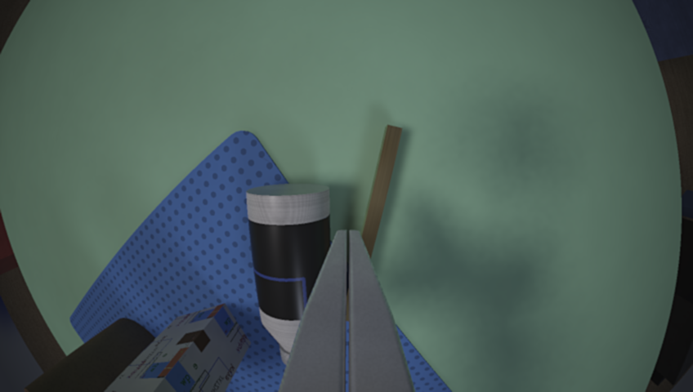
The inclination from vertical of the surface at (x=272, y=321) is 66 deg.
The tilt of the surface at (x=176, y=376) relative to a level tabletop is 90 deg.
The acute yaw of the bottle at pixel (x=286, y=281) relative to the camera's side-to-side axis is 89 deg.
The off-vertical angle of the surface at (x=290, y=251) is 76 deg.
